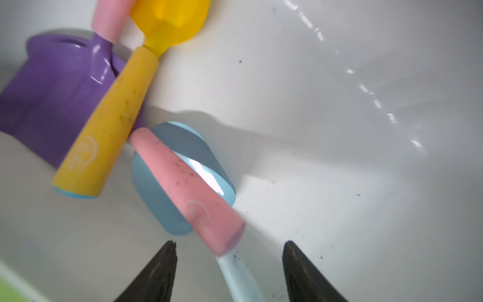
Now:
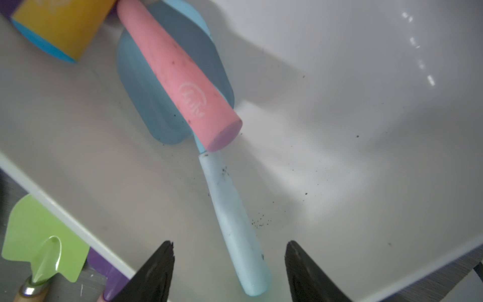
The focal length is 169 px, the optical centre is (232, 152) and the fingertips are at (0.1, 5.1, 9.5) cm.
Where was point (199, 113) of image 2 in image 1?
[205, 227]
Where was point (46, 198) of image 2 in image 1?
out of view
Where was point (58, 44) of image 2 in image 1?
[85, 192]
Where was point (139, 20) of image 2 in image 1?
[147, 147]
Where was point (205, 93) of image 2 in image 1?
[208, 207]
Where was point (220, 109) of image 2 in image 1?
[223, 219]
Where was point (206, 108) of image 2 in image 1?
[210, 223]
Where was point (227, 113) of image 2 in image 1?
[230, 221]
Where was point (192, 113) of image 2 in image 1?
[199, 227]
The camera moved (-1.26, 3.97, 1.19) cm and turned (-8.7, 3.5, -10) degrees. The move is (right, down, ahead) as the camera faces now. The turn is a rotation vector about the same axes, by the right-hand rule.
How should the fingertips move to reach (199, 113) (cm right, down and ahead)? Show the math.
Match in image 1: (205, 227)
Lens distortion: small, but non-square pixels can throw off triangulation
Estimated depth ≈ 9.4 cm
Right of the camera ≈ -1.8 cm
Down from the camera ≈ -2.0 cm
From the fingertips = (right, down, depth) − fingertips = (-1.8, -2.0, 9.4) − (0.1, 5.1, 9.5) = (-1.9, -7.1, -0.1) cm
Would closing now pinch that exact spot? no
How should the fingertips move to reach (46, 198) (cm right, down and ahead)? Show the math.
Match in image 1: out of view, so can't triangulate
Estimated depth ≈ 8.8 cm
Right of the camera ≈ -9.8 cm
Down from the camera ≈ 2.2 cm
From the fingertips = (right, down, depth) − fingertips = (-9.8, 2.2, 8.8) − (0.1, 5.1, 9.5) = (-9.9, -2.9, -0.7) cm
Would closing now pinch that exact spot? no
